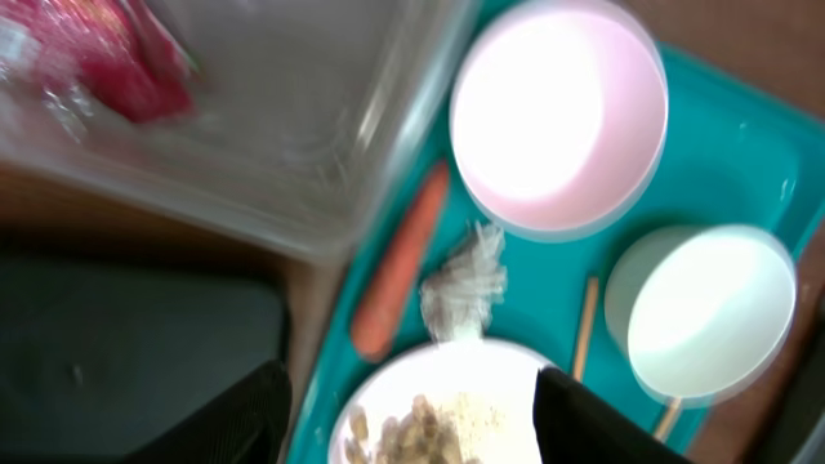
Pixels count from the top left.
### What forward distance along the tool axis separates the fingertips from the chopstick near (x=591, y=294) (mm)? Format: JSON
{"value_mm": 178}

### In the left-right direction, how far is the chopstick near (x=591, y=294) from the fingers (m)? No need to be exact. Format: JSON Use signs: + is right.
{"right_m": 0.13}

